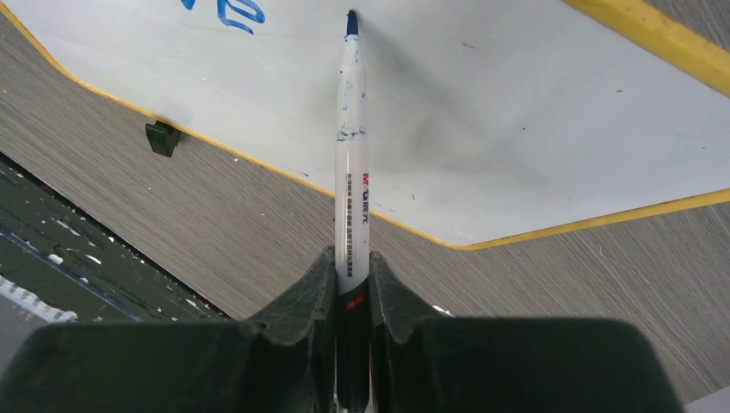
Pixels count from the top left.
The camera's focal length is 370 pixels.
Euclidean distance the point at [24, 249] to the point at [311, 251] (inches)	9.9
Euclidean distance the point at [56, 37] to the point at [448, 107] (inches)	7.9
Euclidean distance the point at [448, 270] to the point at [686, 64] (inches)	10.2
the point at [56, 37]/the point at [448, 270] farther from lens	point at [448, 270]
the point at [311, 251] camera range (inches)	12.7
